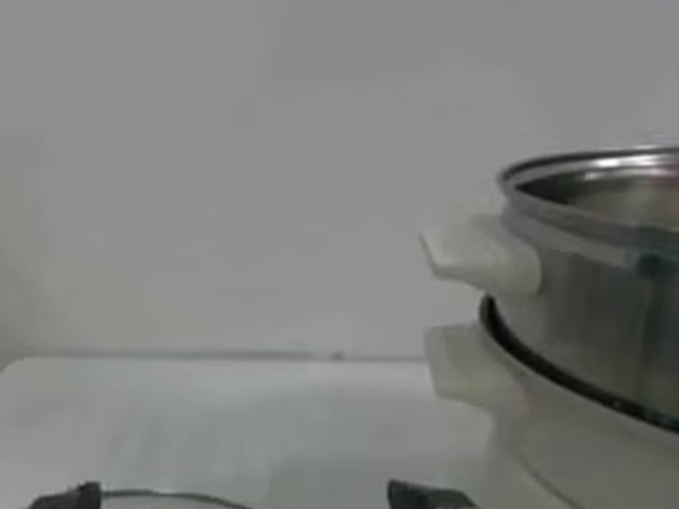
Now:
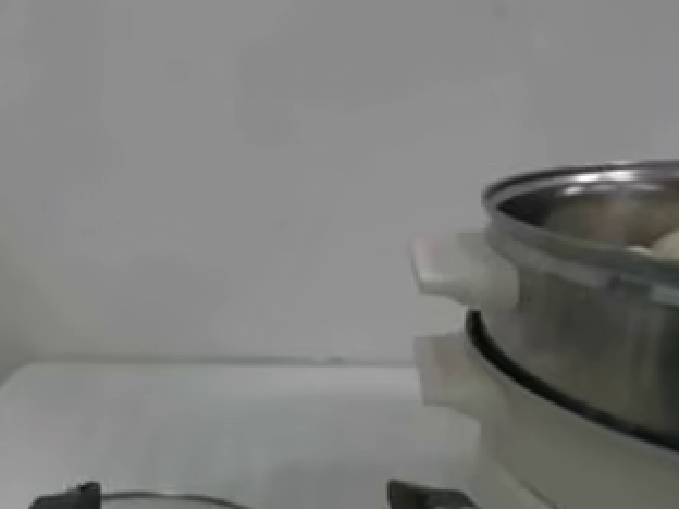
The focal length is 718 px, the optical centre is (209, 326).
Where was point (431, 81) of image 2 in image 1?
[440, 67]
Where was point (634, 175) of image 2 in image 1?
[656, 159]
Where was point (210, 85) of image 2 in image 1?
[210, 70]
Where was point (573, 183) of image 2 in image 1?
[593, 168]
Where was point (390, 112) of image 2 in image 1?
[397, 98]
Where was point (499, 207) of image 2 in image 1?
[518, 188]
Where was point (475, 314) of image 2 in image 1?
[490, 302]
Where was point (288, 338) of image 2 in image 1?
[289, 333]
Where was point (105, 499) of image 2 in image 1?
[103, 498]
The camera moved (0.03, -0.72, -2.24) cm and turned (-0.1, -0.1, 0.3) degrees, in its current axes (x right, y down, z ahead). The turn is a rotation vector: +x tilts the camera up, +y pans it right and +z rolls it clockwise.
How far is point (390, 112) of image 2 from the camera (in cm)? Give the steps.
Same point in image 1: (397, 98)
Lens distortion: small
With the camera's turn undone = (397, 98) rotated by (0.1, 0.1, -0.3) degrees = (397, 96)
Disparity in y = 96 - 112 = -16 px
Pixels from centre = 96 - 326 = -230 px
Depth = (focal length × move down - pixels from centre × move ahead) / disparity = (718 × (-0.72) - (-230) × (-2.24)) / (-16) = (-516.96 - 515.2) / (-16) = -1032.16 / (-16) = 64.5 cm
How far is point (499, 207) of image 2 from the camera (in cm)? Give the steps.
Same point in image 1: (518, 188)
Lens distortion: small
With the camera's turn undone = (518, 188) rotated by (0.1, 0.1, -0.3) degrees = (519, 185)
Disparity in y = 185 - 207 = -22 px
Pixels from centre = 185 - 326 = -141 px
Depth = (focal length × move down - pixels from centre × move ahead) / disparity = (718 × (-0.72) - (-141) × (-2.24)) / (-22) = (-516.96 - 315.84) / (-22) = -832.8 / (-22) = 37.9 cm
